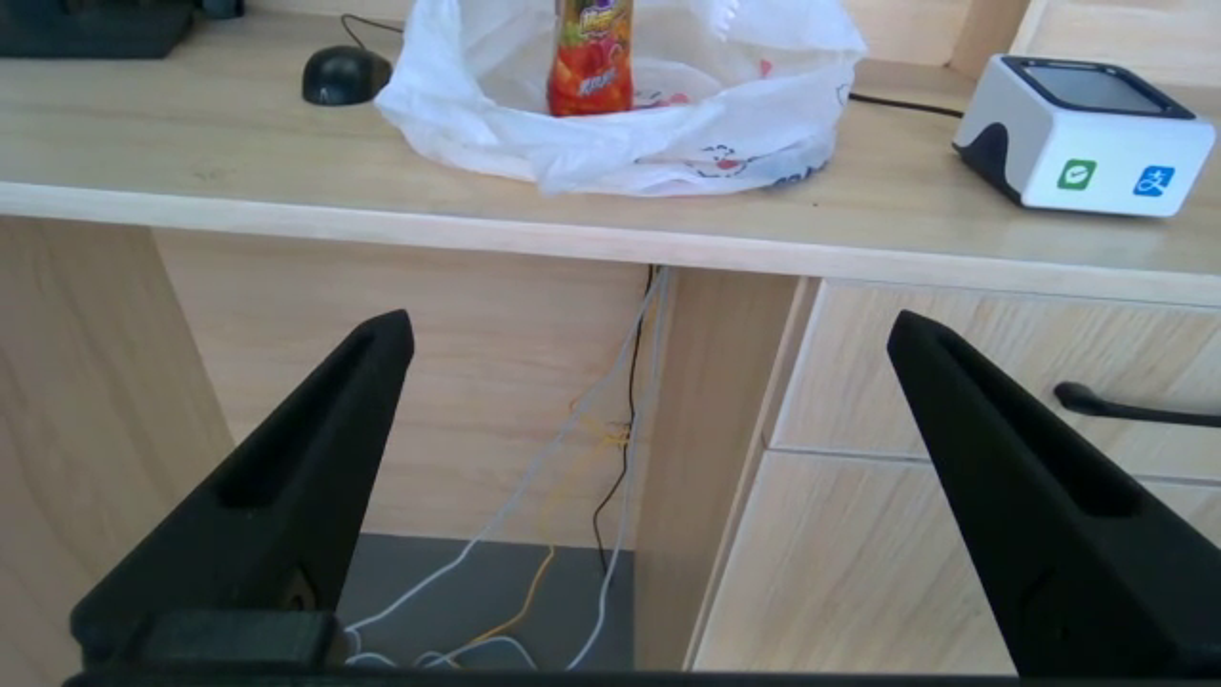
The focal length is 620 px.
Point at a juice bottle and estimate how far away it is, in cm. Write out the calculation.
Pixel: (592, 69)
Endpoints: (556, 58), (628, 58)
Size in pixels = 628 - 556 = 72 px
Physical size ≈ 5.1 cm
Distance from the camera = focal length · physical size / size in pixels = 620 · 5.1 / 72 = 43.9 cm
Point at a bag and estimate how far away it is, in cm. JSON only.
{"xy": [745, 63], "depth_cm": 48.9}
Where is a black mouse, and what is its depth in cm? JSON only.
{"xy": [346, 77], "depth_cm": 45.5}
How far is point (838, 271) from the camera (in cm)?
33.8
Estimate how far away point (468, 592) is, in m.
1.141
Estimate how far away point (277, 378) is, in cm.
101.4
